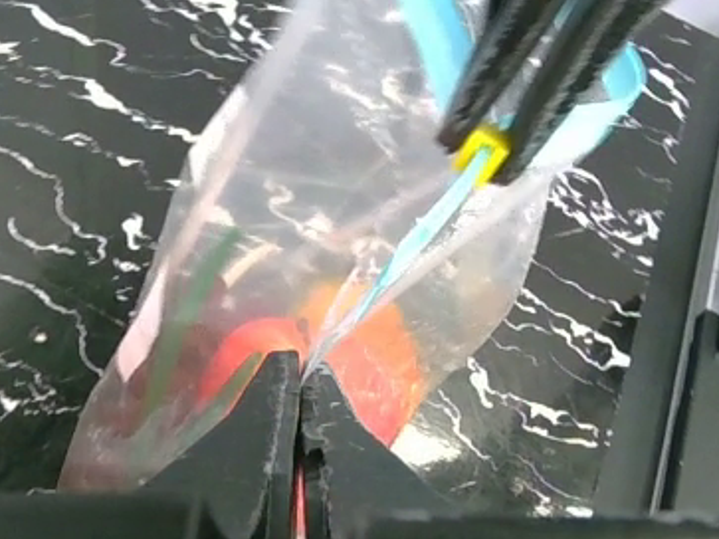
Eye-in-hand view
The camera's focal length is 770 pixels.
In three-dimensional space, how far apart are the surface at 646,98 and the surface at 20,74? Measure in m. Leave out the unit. 0.461
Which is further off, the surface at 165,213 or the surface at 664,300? surface at 664,300
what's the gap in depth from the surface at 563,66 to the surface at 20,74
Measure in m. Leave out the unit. 0.315
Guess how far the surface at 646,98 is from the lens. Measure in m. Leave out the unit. 0.620
